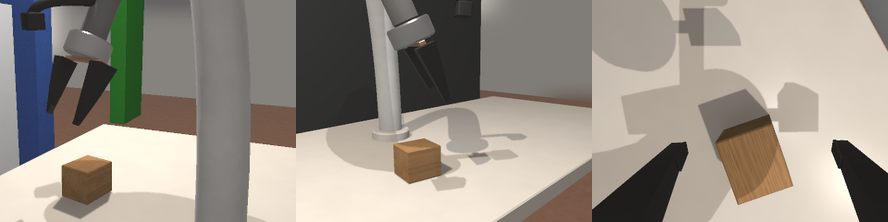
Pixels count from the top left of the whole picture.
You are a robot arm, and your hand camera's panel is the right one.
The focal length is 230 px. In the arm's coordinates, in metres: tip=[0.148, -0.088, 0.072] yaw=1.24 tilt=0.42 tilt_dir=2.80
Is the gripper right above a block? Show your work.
Block: pixel (753, 159)
Going straight down, the gripper lands at: (759, 111)
Offset right in the picture ≈ -0.006 m
Offset up in the picture ≈ -0.036 m
Picture right, in the arm's axes = (cos(yaw), sin(yaw)) = (cos(1.24), sin(1.24)) = (0.325, 0.946)
Picture up, in the arm's axes = (-sin(yaw), cos(yaw)) = (-0.946, 0.325)
Move = offset right · picture right + offset up · picture up = -0.006 · (0.325, 0.946) + (-0.036) · (-0.946, 0.325) = (0.032, -0.017) m
Target = tip + move = (0.148, -0.088) + (0.032, -0.017) = (0.180, -0.105) m
Length of the move = √(0.032² + (-0.017)²) = 0.036 m
Lined up (within 0.02 m)? 0.036 ≥ 0.02, so no
